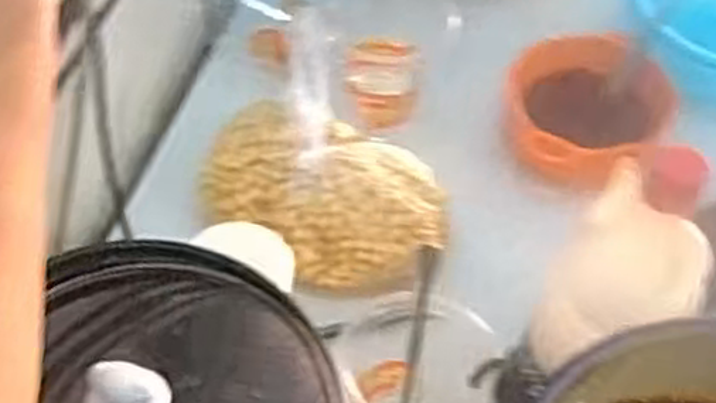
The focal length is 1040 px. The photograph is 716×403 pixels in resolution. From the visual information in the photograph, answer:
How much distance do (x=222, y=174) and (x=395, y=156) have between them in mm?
128

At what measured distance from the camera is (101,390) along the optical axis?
52.7 cm

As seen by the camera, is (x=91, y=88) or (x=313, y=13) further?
(x=313, y=13)

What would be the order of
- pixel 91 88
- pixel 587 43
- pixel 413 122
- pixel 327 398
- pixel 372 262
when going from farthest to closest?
pixel 413 122 → pixel 587 43 → pixel 372 262 → pixel 91 88 → pixel 327 398

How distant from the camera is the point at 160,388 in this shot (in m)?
0.539

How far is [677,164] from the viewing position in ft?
1.896

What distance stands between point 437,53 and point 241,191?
0.876 feet

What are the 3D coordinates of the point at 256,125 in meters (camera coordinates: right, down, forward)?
(-0.076, -0.058, 0.780)

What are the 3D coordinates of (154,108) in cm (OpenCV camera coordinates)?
(-17.1, -7.9, 86.6)

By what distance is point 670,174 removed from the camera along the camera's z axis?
578 millimetres

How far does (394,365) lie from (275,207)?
0.157 m

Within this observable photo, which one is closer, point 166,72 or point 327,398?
point 327,398

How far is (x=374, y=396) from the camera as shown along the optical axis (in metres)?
0.663

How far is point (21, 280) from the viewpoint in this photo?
363 mm

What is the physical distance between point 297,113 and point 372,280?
133 mm

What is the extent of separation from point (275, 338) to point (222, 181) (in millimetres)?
192

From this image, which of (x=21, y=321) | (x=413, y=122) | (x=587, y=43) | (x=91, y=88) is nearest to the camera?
(x=21, y=321)

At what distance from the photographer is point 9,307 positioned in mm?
358

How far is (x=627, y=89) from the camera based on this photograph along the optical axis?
86.9 cm

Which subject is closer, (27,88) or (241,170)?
(27,88)

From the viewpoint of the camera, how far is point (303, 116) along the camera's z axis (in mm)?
757

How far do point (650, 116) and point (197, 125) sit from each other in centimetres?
36.3

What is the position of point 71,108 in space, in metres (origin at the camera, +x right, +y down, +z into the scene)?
(-0.185, -0.061, 0.658)
